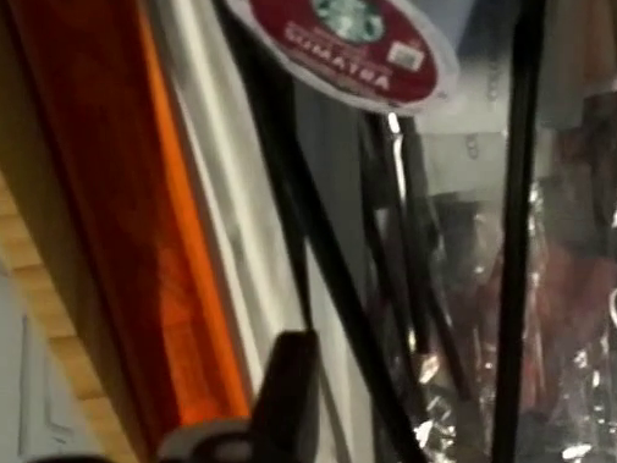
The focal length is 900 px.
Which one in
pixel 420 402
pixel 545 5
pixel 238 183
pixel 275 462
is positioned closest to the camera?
pixel 275 462

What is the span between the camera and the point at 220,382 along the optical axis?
0.768 ft

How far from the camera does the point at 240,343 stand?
231mm

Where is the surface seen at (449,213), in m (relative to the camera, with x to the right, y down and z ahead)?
(0.037, -0.005, 0.230)

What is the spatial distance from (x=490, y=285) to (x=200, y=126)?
8.5 centimetres

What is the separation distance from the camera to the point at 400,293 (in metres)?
0.234

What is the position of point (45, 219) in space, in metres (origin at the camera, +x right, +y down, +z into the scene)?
(-0.057, -0.002, 0.203)

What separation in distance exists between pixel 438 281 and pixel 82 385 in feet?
0.304

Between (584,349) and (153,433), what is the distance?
116mm

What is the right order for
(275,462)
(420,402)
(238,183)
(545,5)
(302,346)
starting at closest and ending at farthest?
(275,462), (302,346), (545,5), (238,183), (420,402)

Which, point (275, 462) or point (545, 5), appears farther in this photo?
point (545, 5)

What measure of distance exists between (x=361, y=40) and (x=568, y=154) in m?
0.077

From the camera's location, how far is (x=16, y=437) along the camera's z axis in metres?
0.667

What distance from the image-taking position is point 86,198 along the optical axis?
216mm

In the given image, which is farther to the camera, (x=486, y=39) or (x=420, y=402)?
(x=420, y=402)

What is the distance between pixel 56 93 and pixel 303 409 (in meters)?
0.110

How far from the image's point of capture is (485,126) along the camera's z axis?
216 mm

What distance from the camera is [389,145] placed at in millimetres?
220

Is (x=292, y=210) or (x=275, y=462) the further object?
(x=292, y=210)

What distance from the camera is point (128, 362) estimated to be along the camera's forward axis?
232 mm

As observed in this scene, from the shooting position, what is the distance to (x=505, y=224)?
0.682 feet

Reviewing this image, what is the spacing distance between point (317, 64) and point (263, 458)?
0.096m

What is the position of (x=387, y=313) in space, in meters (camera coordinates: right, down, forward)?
(0.021, 0.022, 0.235)
